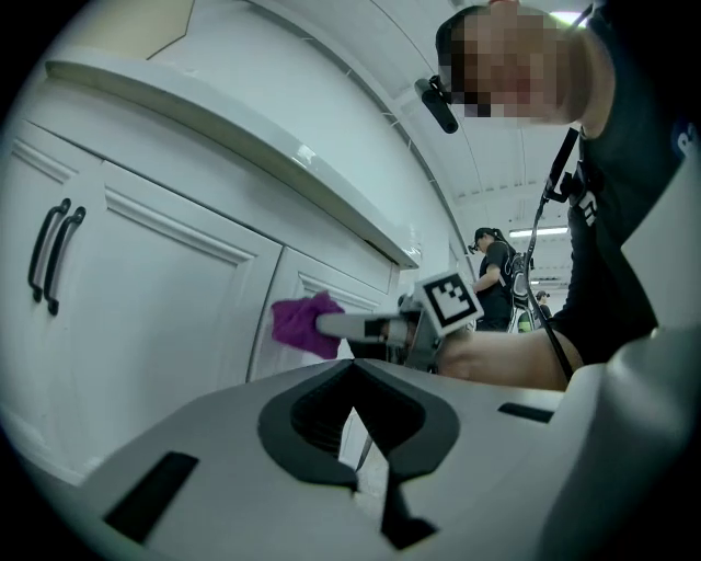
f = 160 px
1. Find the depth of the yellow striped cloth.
I can't spot any yellow striped cloth.
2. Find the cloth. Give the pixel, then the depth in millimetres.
(305, 327), 183 mm
